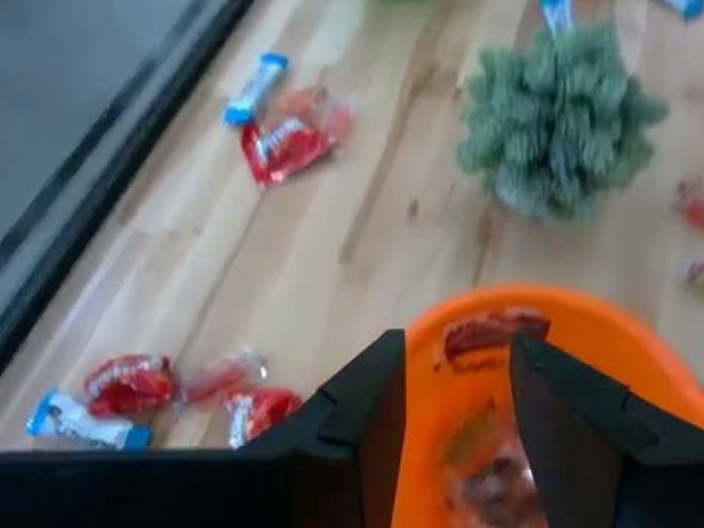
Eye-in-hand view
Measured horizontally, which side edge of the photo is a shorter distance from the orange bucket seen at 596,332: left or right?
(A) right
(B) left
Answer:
A
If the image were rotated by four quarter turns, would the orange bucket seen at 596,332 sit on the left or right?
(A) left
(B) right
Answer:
B
